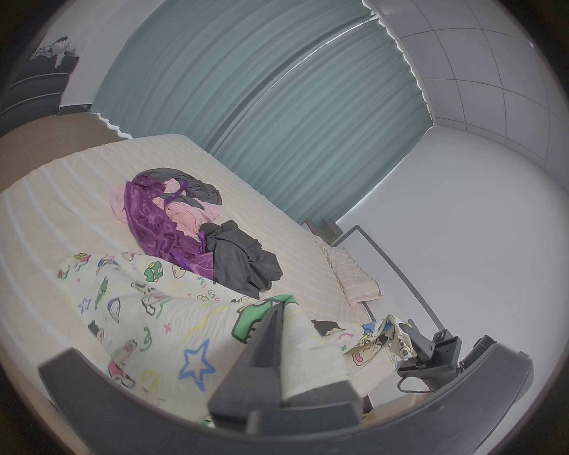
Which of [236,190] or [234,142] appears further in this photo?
[234,142]

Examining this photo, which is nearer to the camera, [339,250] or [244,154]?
[244,154]

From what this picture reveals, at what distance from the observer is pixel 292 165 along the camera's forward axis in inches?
60.19

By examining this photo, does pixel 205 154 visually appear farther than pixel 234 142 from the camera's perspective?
No

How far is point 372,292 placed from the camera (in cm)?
111.8

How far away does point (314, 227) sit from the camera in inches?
79.06

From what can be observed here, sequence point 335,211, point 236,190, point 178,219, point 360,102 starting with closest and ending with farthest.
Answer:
point 178,219, point 236,190, point 360,102, point 335,211

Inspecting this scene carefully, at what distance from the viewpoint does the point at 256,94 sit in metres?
1.064

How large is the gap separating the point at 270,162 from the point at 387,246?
1.453 metres

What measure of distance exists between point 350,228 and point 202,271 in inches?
72.18

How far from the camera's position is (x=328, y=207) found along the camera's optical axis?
6.376 feet

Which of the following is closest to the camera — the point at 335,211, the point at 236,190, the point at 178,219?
the point at 178,219

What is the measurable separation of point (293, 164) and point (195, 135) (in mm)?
1008

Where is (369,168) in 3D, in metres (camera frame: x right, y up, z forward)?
(1.078, 0.744, 1.715)

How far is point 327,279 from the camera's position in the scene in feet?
3.329

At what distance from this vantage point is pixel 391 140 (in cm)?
151.8

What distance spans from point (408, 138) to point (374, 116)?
2.230 feet

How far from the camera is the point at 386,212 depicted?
1.551 meters

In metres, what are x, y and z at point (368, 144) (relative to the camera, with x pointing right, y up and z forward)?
(0.989, 0.978, 1.516)

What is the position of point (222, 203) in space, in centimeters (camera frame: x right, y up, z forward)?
(-29.6, 11.8, 70.8)

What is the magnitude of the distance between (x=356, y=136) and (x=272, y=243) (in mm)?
1531

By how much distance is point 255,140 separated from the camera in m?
1.313

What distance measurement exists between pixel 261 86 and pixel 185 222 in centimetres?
136.8
